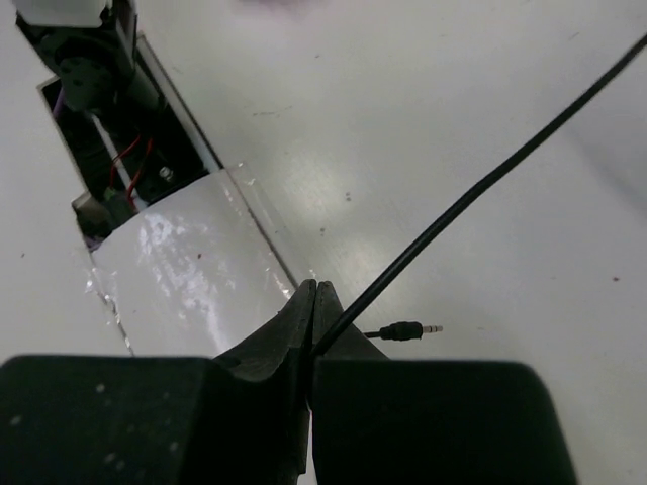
What distance is point (97, 216) from the camera at?
1) 562 millimetres 2) 385 millimetres
2

What distance is point (20, 310) from the camera at?
1) 362 millimetres 2) 186 millimetres
1

What distance is point (103, 272) from the camera at?
1) 203 millimetres 2) 366 millimetres 3) 113 millimetres
2

What distance is point (244, 18) from the camera at?
1) 1726 millimetres 2) 3387 millimetres 3) 448 millimetres 4) 880 millimetres
3

What distance is point (611, 142) from the camera at?
1) 1022 millimetres 2) 227 millimetres 3) 619 millimetres 4) 374 millimetres
4

